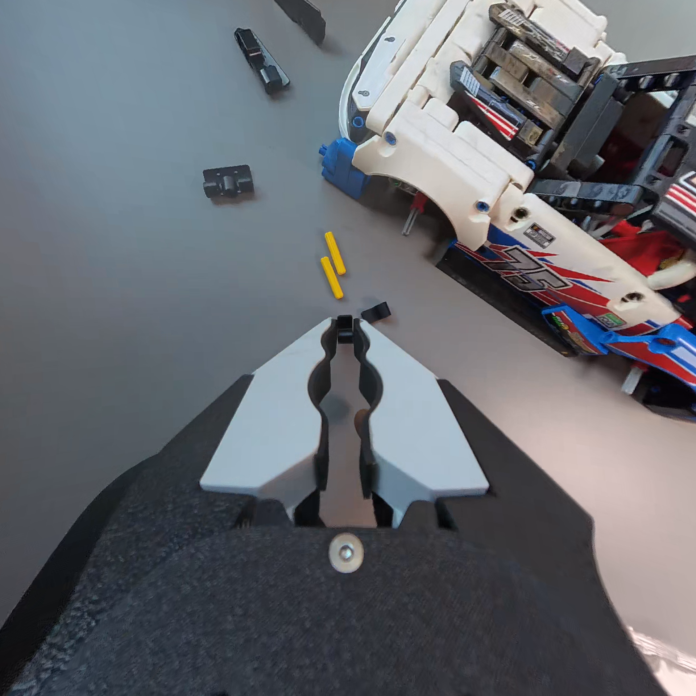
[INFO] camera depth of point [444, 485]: 0.064 metres
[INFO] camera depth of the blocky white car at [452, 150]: 0.120 metres
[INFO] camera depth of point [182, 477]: 0.065 metres
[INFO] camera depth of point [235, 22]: 0.159 metres
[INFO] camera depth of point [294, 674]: 0.038 metres
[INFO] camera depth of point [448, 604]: 0.044 metres
